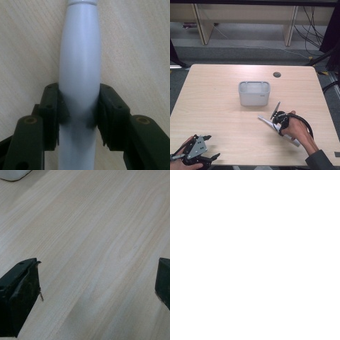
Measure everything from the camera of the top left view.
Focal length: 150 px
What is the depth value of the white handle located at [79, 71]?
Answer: 8.1 centimetres.
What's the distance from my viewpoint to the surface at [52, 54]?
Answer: 10.5 centimetres.
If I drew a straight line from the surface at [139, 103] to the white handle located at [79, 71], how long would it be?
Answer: 6.7 centimetres.
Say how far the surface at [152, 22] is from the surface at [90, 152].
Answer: 9.4 centimetres.
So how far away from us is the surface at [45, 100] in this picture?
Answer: 7.5 centimetres.
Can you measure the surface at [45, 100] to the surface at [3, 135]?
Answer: 6.9 centimetres.
